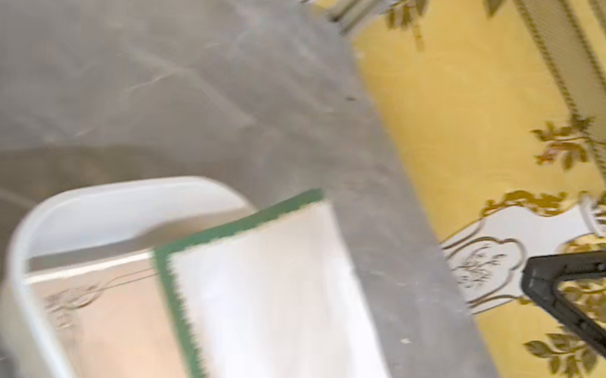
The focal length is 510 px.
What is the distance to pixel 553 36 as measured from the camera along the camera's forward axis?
25.53 inches

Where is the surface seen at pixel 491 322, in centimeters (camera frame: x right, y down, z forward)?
(29.0, 19.2, 72.5)

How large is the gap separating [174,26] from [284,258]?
11.91 inches

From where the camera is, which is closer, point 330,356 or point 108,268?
point 330,356

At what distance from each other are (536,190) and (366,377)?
0.493 m

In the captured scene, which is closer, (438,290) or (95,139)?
(95,139)

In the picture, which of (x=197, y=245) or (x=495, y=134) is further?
(x=495, y=134)

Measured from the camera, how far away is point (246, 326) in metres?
0.305

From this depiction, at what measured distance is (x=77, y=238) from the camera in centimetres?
34.2

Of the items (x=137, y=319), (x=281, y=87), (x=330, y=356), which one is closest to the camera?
(x=330, y=356)

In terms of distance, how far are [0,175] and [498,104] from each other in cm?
58.6

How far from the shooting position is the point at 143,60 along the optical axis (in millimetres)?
487

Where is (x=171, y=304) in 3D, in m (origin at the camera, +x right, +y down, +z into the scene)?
(-0.071, 0.063, 0.308)

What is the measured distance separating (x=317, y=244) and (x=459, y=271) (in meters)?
0.506

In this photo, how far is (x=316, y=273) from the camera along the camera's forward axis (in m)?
0.310

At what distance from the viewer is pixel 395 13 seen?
801 mm

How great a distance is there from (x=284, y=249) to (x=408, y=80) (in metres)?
0.545

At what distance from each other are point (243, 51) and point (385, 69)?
29.3 centimetres

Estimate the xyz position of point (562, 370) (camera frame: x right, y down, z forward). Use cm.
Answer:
(38.0, 24.8, 66.0)

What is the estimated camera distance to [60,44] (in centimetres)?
43.8

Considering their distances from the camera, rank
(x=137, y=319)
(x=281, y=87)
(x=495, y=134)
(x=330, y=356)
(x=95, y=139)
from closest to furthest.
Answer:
(x=330, y=356) → (x=137, y=319) → (x=95, y=139) → (x=281, y=87) → (x=495, y=134)

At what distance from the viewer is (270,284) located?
0.309 m

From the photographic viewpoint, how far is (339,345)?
301 millimetres
